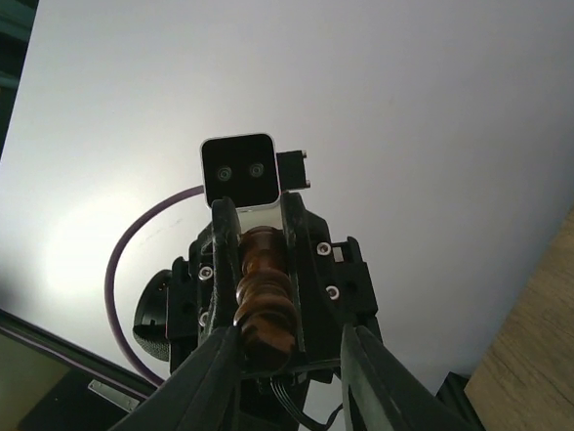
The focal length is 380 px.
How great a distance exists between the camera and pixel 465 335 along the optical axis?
66.9cm

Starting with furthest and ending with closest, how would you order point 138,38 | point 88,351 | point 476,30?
point 88,351 > point 138,38 > point 476,30

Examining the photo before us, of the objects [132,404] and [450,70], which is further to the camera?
[132,404]

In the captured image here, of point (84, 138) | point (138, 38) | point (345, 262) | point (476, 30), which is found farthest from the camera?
point (84, 138)

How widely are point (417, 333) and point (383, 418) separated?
2.224 feet

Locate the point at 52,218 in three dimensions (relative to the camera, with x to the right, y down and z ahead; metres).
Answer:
(-0.454, 0.006, 0.727)

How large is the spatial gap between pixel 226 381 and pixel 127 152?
67.6cm

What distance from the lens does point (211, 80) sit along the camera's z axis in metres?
0.643

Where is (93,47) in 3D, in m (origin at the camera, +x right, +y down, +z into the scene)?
(-0.341, -0.295, 0.658)

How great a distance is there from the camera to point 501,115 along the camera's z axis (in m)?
0.605

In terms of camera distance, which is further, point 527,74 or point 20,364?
point 20,364

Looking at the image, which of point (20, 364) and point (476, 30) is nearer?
point (476, 30)

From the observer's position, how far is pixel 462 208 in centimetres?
63.6

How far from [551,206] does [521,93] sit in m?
0.189

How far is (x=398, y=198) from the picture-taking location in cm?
64.5

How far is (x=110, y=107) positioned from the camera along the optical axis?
671mm

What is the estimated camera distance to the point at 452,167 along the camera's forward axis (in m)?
0.627

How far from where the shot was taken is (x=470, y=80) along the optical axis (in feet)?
1.973

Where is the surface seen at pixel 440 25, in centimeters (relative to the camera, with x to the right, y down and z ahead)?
(24.2, -29.8, 59.2)

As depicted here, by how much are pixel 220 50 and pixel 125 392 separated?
26.55 inches

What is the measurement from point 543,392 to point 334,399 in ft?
1.196

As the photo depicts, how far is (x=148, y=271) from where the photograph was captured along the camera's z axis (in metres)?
0.719

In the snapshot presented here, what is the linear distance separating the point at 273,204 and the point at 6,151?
2.418 feet
